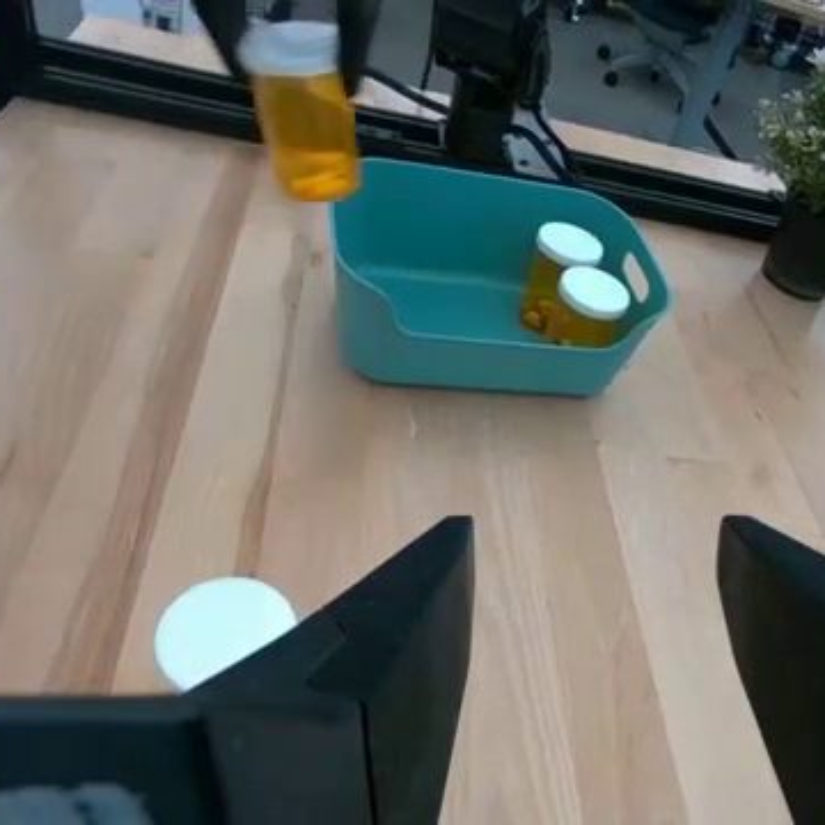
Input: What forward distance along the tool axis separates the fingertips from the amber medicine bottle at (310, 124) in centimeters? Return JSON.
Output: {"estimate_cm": 25}
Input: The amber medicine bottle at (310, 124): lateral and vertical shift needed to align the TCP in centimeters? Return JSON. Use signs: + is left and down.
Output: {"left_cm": 10, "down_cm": -6}
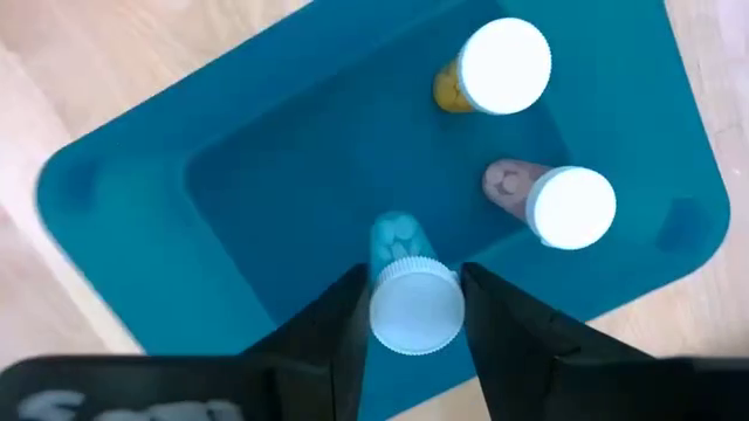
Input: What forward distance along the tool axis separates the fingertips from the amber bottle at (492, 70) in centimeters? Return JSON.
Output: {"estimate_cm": 2}
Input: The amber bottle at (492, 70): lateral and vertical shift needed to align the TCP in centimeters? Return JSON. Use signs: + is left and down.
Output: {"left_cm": -2, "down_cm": -6}
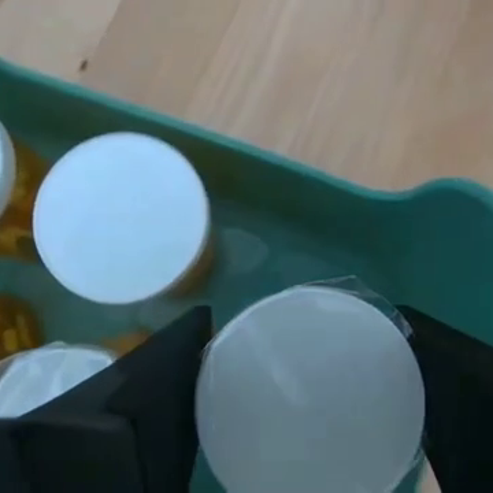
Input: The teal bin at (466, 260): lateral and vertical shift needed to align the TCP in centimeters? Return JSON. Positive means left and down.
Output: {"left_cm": -5, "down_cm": -1}
